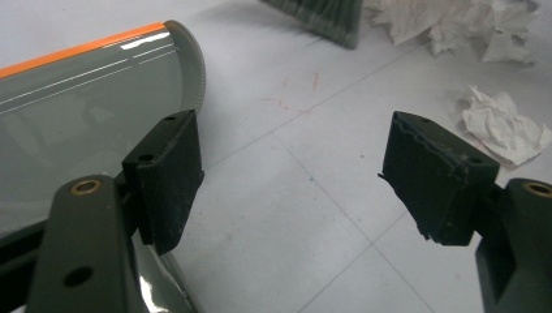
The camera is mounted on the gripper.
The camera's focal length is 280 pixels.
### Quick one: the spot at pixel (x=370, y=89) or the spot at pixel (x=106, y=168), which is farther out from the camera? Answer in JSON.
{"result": "spot at pixel (x=370, y=89)"}

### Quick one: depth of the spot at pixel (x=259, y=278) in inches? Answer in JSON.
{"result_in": 5.6}

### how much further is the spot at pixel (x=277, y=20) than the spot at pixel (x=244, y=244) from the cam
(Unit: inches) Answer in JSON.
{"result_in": 4.1}

